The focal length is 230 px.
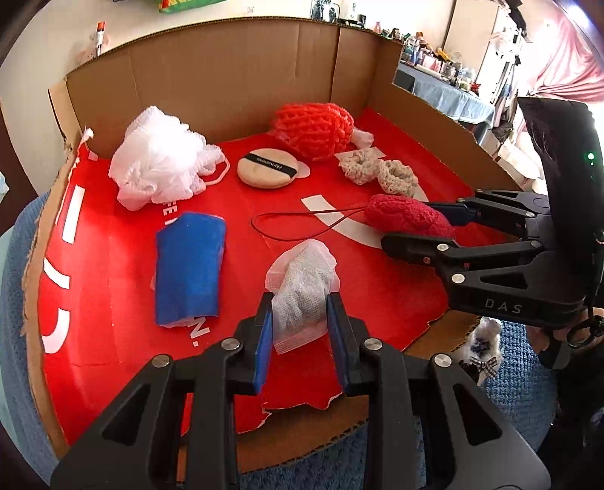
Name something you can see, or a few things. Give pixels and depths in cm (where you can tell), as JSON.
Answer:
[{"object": "red-lined cardboard box", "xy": [93, 264]}, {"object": "bunny", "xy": [405, 218], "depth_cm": 14.6}, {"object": "blue roll", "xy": [188, 271], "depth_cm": 12.5}, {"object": "white mesh pouch", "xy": [302, 278]}, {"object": "beige powder puff", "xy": [265, 167], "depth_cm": 19.1}, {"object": "white bath pouf", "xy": [159, 175], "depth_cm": 13.7}]

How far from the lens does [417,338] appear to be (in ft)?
0.395

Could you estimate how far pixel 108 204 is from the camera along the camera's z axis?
144 millimetres

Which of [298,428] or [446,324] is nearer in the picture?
[298,428]

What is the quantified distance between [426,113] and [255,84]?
0.619 ft

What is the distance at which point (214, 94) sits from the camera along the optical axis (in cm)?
18.4

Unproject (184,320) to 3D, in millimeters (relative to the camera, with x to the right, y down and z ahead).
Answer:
(-64, 44, 112)

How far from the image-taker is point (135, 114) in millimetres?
154

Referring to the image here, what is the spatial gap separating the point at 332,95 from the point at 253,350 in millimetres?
282

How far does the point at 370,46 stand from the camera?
0.654 feet

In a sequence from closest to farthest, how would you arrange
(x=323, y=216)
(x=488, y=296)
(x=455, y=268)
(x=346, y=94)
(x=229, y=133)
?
(x=488, y=296)
(x=455, y=268)
(x=323, y=216)
(x=229, y=133)
(x=346, y=94)

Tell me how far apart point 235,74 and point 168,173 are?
0.406ft

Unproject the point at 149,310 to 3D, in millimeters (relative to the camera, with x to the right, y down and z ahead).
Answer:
(-93, 43, 118)

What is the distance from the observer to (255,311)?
13.1 centimetres

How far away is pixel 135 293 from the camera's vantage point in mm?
120

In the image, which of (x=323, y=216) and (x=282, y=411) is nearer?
(x=282, y=411)

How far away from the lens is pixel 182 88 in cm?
16.2

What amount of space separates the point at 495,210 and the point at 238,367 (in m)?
0.187
